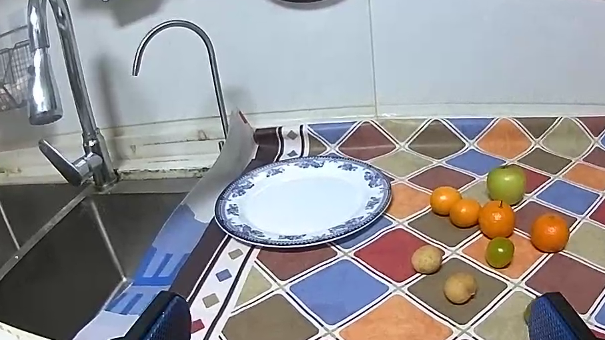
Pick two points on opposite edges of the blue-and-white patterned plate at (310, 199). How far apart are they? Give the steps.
True span ≈ 21.9 cm
Edges: (215, 216), (390, 187)
Span in the image = √((390 - 215)² + (216 - 187)²) = 177 px
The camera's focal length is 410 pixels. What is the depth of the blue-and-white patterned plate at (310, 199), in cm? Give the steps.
Depth = focal length × true span / span in the image = 410 × 21.9 / 177 = 50.7 cm
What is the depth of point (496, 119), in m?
0.615
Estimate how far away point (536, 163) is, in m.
0.568
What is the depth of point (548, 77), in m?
0.607
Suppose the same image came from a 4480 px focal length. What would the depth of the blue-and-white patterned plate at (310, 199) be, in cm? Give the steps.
Depth = focal length × true span / span in the image = 4480 × 21.9 / 177 = 554.3 cm
